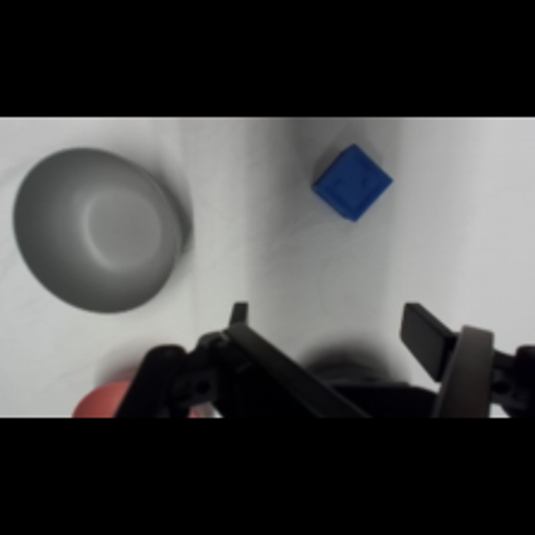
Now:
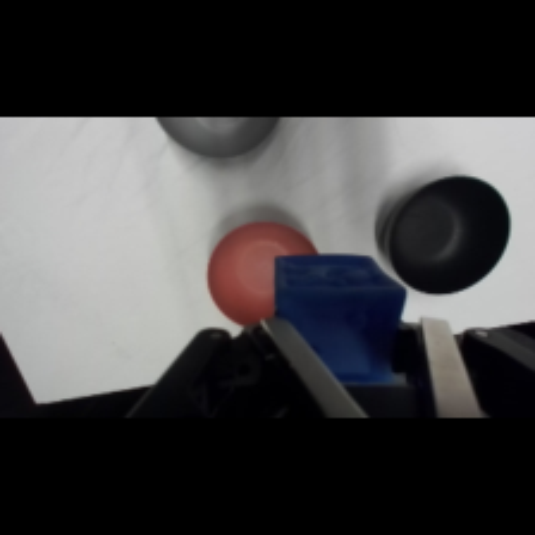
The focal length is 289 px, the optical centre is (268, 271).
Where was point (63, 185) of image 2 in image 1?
out of view
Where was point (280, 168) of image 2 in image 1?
[184, 311]
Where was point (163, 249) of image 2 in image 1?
[44, 369]
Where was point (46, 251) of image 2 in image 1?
out of view
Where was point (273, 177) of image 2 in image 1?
[175, 319]
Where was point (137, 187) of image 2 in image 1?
[20, 302]
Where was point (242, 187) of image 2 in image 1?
[139, 322]
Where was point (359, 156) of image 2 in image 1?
[275, 314]
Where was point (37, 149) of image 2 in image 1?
out of view
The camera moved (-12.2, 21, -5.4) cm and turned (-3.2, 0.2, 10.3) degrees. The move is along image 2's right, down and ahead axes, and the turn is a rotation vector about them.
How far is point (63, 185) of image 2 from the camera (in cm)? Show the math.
Match in image 1: out of view, so can't triangulate
Depth ~ 44.3 cm
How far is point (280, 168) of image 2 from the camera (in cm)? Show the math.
Match in image 1: (184, 311)
Lens distortion: small
Without the rotation = (184, 311) rotated by (3.2, -0.2, -10.3) degrees = (191, 309)
Disparity in y = 309 - 168 = 141 px
Pixels from centre = 309 - 271 = 38 px
Depth = (focal length * move down - pixels from centre * move ahead) / disparity = (289 * 21 - 38 * (-5.4)) / 141 = (6069 - (-205.2)) / 141 = 6274.2 / 141 = 44.5 cm
